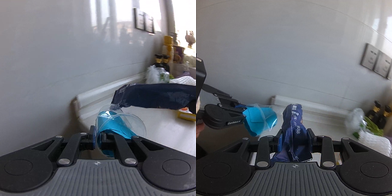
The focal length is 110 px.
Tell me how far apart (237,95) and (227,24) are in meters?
0.295

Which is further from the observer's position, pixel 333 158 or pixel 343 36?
pixel 343 36

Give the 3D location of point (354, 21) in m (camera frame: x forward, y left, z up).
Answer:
(0.276, -0.202, 0.264)

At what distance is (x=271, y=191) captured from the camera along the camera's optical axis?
36 mm

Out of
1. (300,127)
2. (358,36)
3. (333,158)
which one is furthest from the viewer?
(358,36)

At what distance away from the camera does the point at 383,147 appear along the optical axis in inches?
8.36

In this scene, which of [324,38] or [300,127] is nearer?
[300,127]

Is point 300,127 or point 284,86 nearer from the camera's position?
point 300,127

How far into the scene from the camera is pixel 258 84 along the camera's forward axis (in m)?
0.394

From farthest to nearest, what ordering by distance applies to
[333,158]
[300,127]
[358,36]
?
[358,36] > [300,127] > [333,158]

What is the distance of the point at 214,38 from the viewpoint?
31.9cm

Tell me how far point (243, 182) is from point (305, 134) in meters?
0.080

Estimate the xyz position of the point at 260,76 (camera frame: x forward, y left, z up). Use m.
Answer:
(0.382, 0.117, 0.079)

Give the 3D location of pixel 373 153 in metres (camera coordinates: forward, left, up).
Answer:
(0.054, -0.053, -0.036)

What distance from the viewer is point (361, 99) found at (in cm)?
39.3

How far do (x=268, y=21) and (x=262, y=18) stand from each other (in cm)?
2.7

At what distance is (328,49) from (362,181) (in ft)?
1.191

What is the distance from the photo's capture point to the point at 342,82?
368 millimetres

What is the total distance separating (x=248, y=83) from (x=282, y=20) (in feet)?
0.838

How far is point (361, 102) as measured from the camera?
398 millimetres

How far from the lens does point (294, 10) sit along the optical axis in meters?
0.281

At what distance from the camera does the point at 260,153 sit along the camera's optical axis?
0.064 m

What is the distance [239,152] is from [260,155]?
0.015m
